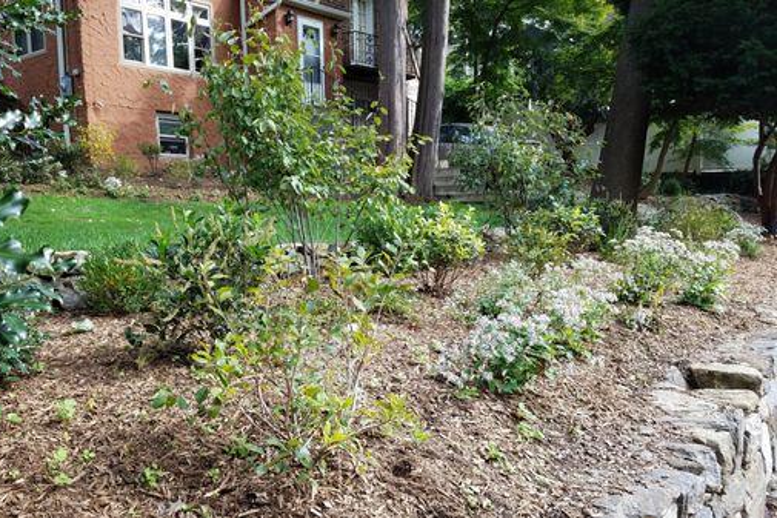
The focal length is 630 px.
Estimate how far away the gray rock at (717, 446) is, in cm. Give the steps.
Opposite edges: (692, 429), (733, 469)
Physical span ~ 27.1 cm
Span in the image = sqrt((733 - 692)**2 + (469 - 429)**2) = 57 px
Depth = focal length * physical span / span in the image = 630 * 27.1 / 57 = 299.5 cm
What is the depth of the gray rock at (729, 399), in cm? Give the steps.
Opposite edges: (691, 391), (757, 408)
Physical span ~ 37.5 cm
Span in the image = sqrt((757 - 691)**2 + (408 - 391)**2) = 68 px
Depth = focal length * physical span / span in the image = 630 * 37.5 / 68 = 347.4 cm
